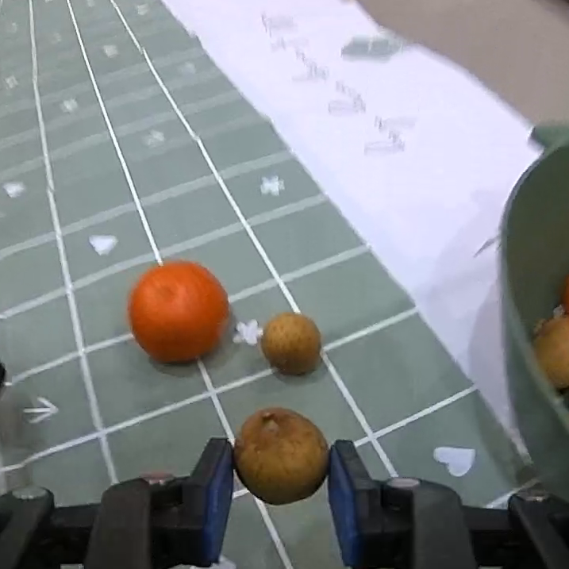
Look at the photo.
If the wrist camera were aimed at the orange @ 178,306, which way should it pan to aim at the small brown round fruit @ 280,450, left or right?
right
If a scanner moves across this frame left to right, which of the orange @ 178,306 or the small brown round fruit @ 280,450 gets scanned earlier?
the orange
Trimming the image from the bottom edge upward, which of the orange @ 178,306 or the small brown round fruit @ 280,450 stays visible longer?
the orange
